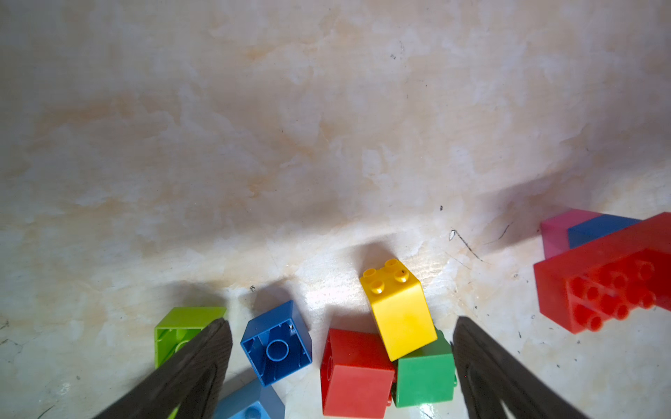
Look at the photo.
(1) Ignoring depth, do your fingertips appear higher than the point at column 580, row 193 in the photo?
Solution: No.
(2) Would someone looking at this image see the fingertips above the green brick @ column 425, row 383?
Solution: Yes.
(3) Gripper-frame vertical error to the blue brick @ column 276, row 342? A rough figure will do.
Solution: 5 cm down.
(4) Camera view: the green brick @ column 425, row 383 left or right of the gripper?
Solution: Right.
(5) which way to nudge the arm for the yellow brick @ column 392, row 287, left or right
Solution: Right.
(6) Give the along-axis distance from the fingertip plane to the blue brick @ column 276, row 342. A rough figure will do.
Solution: Approximately 3 cm.
